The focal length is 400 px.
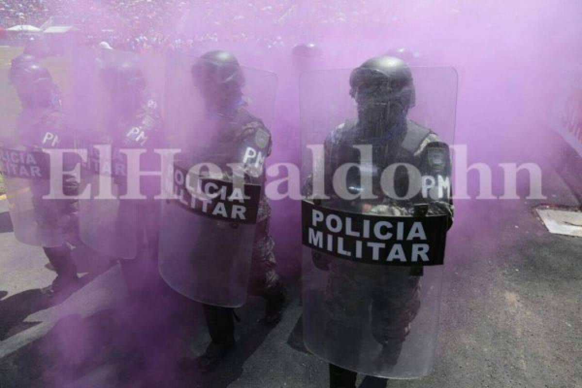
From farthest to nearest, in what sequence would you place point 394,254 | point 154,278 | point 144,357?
point 154,278, point 144,357, point 394,254

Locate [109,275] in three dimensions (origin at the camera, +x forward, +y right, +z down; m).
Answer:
(3.73, -1.68, 0.76)

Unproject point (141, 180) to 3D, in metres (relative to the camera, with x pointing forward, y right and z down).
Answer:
(2.82, -1.05, -0.09)

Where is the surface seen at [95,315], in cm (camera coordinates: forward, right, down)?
(318, -154, 96)

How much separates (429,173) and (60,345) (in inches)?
109

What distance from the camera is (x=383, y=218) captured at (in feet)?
5.43

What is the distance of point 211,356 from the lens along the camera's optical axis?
2.62 metres

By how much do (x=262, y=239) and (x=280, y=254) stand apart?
1.35 metres

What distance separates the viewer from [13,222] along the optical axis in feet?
10.3

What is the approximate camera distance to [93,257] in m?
4.07

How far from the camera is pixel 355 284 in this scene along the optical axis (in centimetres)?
187

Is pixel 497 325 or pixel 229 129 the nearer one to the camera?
pixel 229 129

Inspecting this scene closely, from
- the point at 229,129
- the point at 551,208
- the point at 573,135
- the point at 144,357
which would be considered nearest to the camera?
the point at 229,129

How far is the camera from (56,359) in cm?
272

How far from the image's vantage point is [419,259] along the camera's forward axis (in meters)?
1.70

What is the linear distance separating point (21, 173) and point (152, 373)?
170cm

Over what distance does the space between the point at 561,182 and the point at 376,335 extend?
5.18 m

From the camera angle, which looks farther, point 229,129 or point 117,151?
point 117,151

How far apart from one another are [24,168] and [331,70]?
2384mm

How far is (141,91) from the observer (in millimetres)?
3016

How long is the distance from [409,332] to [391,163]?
805 mm

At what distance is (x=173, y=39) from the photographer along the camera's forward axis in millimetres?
9305

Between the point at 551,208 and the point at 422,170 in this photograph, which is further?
the point at 551,208
